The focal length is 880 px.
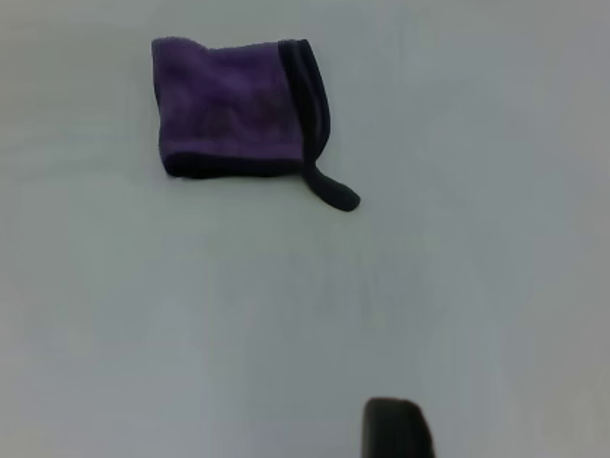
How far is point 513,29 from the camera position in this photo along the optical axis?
0.665 metres

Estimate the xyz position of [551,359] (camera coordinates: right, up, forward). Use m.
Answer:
(0.140, -0.075, 0.521)

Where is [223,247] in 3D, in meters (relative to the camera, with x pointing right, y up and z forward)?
(-0.051, -0.012, 0.549)

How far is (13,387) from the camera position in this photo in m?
0.492

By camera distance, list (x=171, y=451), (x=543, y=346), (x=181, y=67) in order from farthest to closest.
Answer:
(x=181, y=67), (x=543, y=346), (x=171, y=451)

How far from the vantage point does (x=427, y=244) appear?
55.9 cm

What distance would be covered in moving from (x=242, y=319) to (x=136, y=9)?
0.273 m

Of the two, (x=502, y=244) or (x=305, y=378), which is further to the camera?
(x=502, y=244)

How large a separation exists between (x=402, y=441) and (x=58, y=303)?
1.443 feet

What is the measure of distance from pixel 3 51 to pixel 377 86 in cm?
27.0

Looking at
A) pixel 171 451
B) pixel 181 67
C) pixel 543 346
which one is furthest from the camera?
pixel 181 67

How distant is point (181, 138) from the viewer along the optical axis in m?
0.572

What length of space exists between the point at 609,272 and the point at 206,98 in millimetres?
280

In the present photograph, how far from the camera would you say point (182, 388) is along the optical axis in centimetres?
49.7

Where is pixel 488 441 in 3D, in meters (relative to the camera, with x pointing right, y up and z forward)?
(0.099, -0.115, 0.492)

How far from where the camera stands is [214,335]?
20.31 inches

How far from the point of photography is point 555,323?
21.03 inches

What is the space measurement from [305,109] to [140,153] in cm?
11.4

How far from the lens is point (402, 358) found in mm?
516

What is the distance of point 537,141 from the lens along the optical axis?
609mm

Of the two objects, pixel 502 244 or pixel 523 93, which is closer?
pixel 502 244

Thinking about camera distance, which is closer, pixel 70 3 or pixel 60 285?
pixel 60 285

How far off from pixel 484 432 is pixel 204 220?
0.209m
